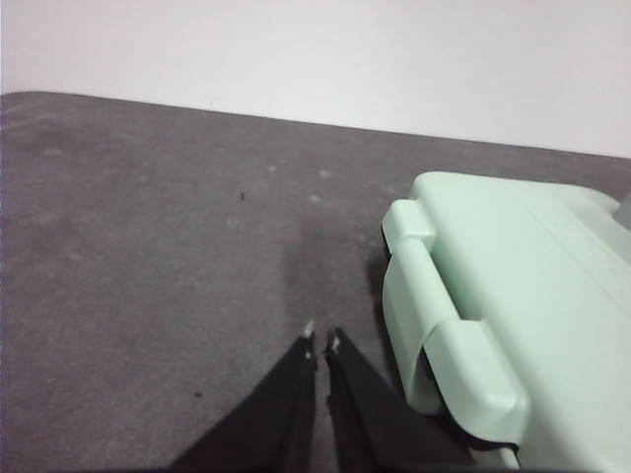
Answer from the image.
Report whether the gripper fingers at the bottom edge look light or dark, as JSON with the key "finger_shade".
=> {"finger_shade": "dark"}
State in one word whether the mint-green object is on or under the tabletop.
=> On
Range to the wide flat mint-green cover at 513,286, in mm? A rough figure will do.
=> ~228 mm
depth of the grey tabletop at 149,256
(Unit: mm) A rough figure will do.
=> ~351 mm
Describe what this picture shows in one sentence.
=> A pale mint-green object with rounded edges sits at the right of a dark grey tabletop, with a white background behind it and blurry dark gripper fingers at the bottom.
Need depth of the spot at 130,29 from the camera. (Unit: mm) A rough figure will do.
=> ~614 mm
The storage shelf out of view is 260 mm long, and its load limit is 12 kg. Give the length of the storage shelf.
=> The storage shelf is 260 mm long.
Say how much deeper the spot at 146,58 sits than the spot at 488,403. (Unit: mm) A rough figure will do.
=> ~461 mm
